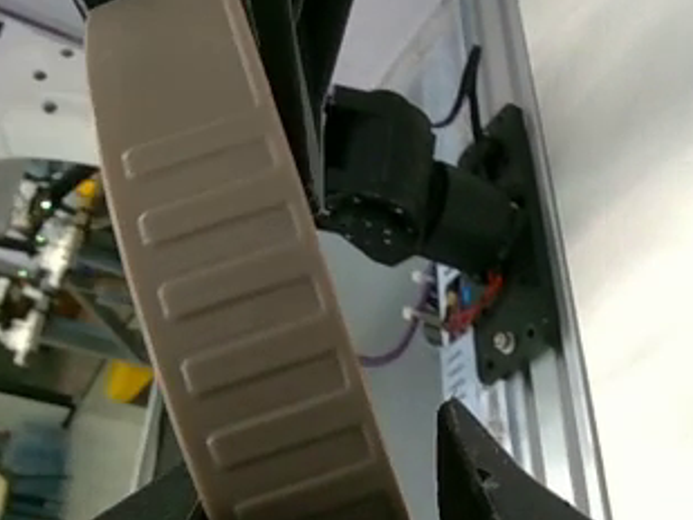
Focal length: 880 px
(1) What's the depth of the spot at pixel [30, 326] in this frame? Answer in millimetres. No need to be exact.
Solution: About 3353 mm.
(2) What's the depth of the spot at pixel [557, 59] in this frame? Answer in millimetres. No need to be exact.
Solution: About 602 mm.
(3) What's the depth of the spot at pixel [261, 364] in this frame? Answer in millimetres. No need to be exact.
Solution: About 94 mm.
